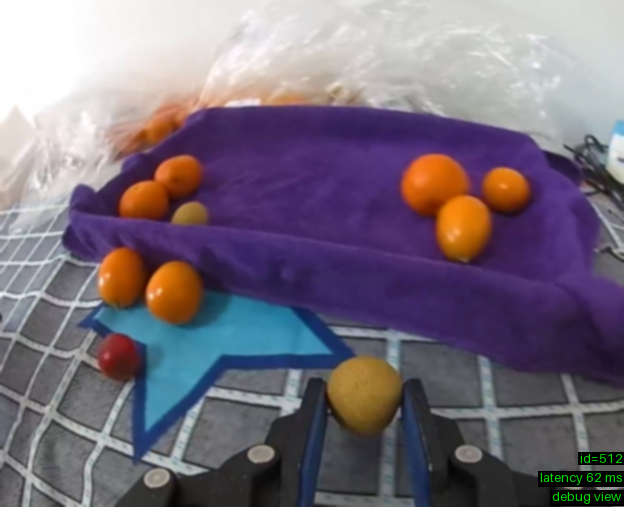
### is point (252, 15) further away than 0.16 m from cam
yep

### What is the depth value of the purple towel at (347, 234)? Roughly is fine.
0.21 m

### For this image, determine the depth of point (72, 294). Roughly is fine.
0.21 m

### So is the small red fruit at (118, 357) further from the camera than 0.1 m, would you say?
yep

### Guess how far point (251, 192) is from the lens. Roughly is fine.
0.26 m

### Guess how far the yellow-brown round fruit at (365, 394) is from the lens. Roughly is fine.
0.10 m

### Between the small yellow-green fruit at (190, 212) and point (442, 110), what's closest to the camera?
the small yellow-green fruit at (190, 212)

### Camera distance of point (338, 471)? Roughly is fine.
0.11 m

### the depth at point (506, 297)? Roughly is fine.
0.13 m

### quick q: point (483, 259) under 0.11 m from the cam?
nope

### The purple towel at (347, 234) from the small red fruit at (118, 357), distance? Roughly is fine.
0.15 m

